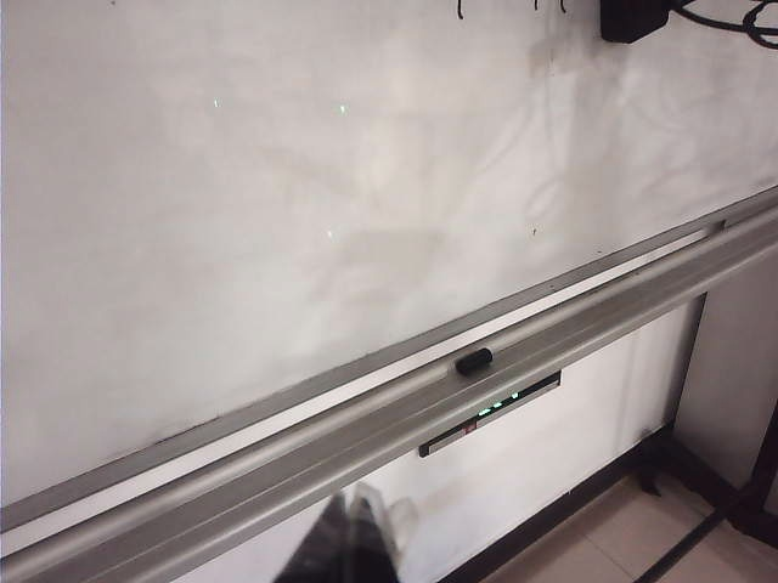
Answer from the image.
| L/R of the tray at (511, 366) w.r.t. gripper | Right. |
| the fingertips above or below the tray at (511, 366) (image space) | Below. |
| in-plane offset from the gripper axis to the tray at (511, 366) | Right by 11.1 cm, down by 23.2 cm. |
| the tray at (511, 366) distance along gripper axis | 35.7 cm. |
